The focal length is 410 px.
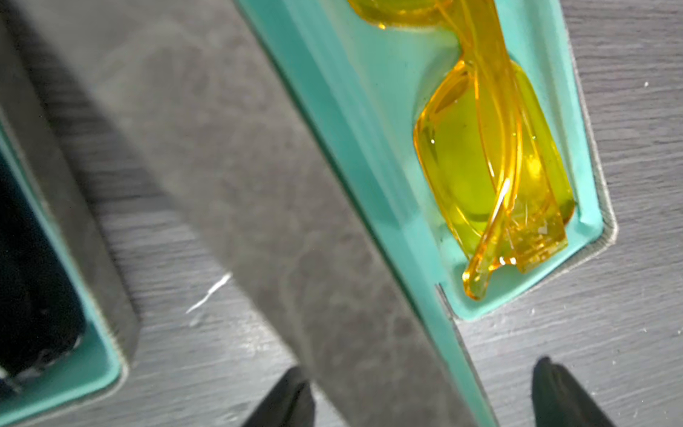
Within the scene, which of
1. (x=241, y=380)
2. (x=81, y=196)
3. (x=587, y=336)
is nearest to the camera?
(x=81, y=196)

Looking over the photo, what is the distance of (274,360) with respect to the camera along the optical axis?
15.1cm

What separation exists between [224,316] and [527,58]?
0.121m

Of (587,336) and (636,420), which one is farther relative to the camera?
(636,420)

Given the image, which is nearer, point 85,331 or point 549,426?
point 549,426

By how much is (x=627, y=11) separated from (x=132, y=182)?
0.553 feet

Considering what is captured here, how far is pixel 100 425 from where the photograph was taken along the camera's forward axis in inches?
5.90

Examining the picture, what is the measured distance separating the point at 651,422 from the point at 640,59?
0.594 ft

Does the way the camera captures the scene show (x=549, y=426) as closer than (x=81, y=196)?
Yes

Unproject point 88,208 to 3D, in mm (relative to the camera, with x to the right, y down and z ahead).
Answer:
(-66, -2, 124)

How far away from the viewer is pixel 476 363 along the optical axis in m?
0.168

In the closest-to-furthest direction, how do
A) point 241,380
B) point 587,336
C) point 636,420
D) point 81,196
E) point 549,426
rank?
point 549,426 < point 81,196 < point 241,380 < point 587,336 < point 636,420

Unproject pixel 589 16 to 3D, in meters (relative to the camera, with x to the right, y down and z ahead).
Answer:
(0.086, -0.064, 0.123)

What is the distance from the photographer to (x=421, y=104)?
116 millimetres

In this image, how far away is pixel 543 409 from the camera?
77mm

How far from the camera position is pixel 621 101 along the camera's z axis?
5.33 inches

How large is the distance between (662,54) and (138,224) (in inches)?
7.37

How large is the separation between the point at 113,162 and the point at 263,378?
8.1cm

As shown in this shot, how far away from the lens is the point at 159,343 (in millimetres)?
143

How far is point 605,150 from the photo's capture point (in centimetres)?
14.2

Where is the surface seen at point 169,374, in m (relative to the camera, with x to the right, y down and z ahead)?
(-0.052, 0.046, 0.147)

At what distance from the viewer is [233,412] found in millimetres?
156

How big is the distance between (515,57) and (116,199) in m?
0.120
